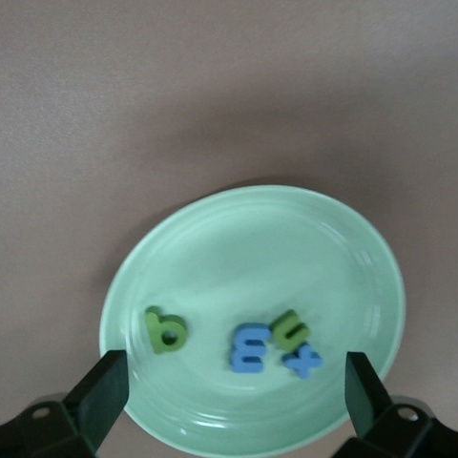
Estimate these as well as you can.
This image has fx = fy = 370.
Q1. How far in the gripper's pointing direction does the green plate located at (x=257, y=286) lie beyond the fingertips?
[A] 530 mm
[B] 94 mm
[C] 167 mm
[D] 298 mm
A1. [B] 94 mm

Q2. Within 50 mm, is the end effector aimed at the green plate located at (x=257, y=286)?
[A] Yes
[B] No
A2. [A] Yes

